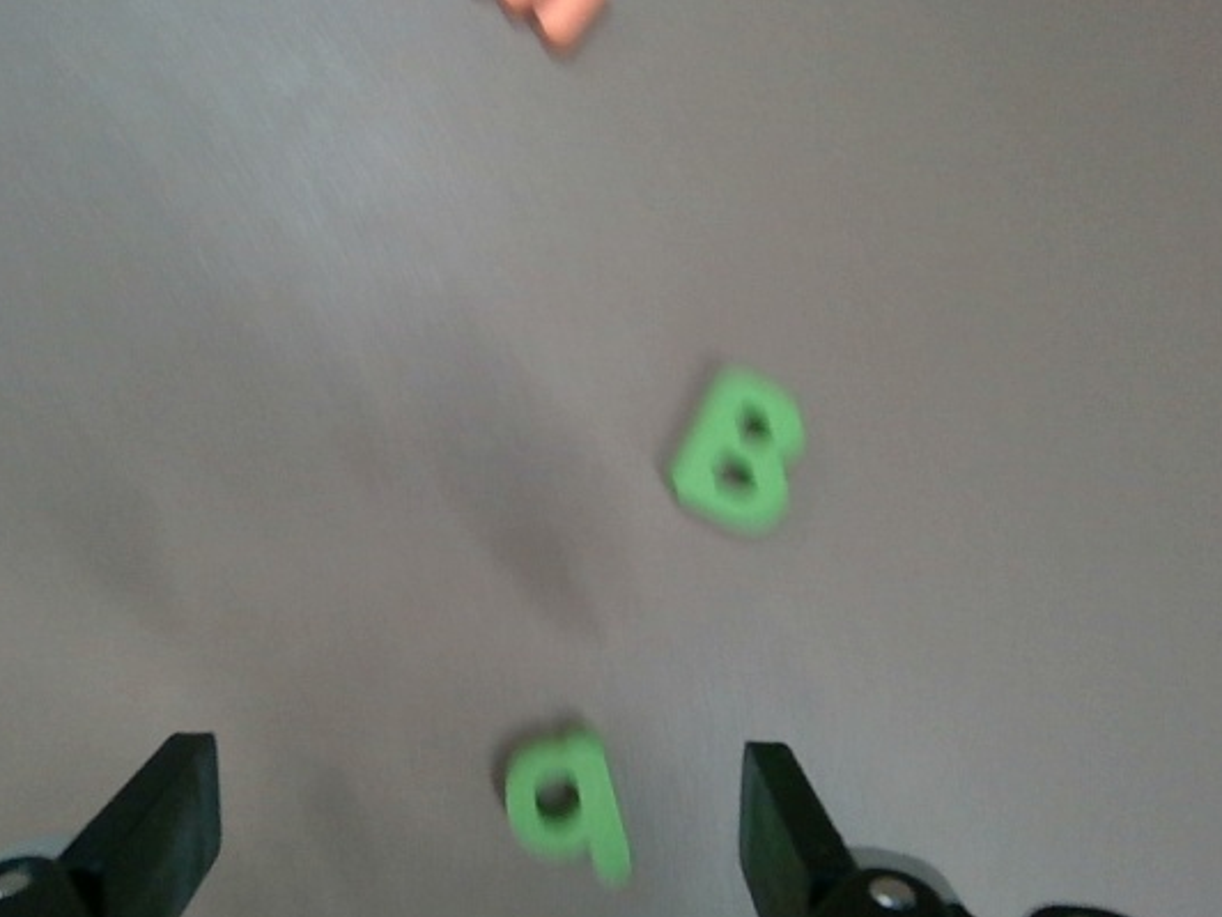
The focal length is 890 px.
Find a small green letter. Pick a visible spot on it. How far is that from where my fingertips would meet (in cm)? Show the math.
Where the fingertips would meet: at (482, 783), depth ≈ 16.4 cm
Small green letter: at (559, 780), depth ≈ 20.2 cm
Forward = object depth − fingertip depth = 20.2 − 16.4 = 3.8 cm
Right of the fingertips ≈ 1.5 cm
Down from the fingertips ≈ 1.3 cm
Distance = √(forward² + right² + down²) = √(3.8² + 1.5² + 1.3²) = 4.3 cm
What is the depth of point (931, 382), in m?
0.211
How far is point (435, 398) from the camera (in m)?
0.201
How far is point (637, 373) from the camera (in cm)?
20.5
